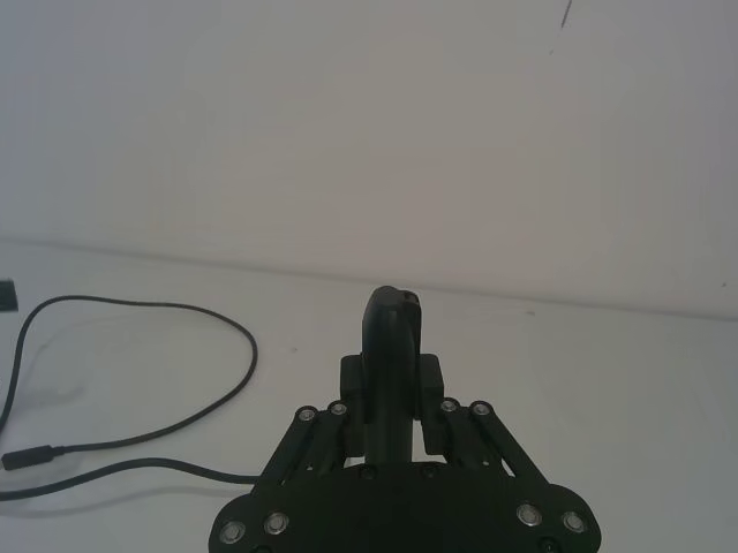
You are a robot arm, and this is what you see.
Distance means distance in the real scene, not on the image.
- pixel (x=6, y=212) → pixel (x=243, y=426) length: 58.9cm
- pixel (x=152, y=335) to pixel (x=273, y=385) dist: 15.8cm
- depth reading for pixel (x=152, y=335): 46.7cm
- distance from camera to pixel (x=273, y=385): 40.1cm
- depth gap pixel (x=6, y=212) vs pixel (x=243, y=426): 31.9cm
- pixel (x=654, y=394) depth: 39.5cm
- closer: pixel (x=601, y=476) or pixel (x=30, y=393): pixel (x=601, y=476)
